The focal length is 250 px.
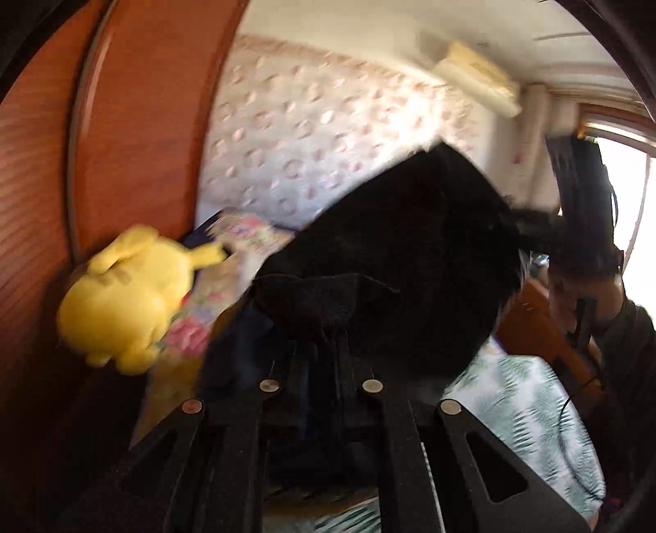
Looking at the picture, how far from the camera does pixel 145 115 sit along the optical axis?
43.6cm

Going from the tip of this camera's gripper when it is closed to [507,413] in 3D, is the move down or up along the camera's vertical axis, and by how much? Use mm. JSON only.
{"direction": "down", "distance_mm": 172}

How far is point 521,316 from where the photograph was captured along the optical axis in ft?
3.910

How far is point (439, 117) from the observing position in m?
1.516

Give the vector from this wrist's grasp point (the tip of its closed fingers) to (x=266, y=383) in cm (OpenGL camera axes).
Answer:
(-2.1, -0.6, 4.2)

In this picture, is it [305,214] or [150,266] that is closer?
[150,266]

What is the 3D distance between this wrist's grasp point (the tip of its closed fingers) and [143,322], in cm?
39.2

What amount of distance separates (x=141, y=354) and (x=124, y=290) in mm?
118

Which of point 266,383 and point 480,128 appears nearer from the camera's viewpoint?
point 266,383

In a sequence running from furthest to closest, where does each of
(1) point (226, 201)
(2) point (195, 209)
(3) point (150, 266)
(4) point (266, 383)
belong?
(1) point (226, 201) → (2) point (195, 209) → (3) point (150, 266) → (4) point (266, 383)

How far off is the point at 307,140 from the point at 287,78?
1.668ft

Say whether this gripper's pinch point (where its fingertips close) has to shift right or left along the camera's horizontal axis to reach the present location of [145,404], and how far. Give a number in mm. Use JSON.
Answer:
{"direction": "left", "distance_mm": 324}

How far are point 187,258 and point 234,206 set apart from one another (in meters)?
1.385

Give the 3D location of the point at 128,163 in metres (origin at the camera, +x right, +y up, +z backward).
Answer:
(-0.487, 0.286, -0.450)

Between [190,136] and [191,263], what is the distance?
553 mm

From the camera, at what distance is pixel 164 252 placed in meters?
0.490

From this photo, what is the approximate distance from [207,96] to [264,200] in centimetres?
107.9

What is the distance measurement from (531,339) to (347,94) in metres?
1.998

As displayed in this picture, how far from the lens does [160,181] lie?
2.130ft

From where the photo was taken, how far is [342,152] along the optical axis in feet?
5.460

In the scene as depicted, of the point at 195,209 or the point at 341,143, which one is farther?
the point at 341,143

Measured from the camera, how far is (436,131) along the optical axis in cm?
157.2

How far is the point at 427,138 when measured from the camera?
160.5cm

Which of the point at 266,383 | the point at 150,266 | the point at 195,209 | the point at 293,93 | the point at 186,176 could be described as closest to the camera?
the point at 266,383

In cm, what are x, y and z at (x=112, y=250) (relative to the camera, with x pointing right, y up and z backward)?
(-42.2, 5.4, -38.2)

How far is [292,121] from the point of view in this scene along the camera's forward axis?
153.0 cm

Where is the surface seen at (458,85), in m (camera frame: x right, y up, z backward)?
(1.077, 1.507, -1.342)
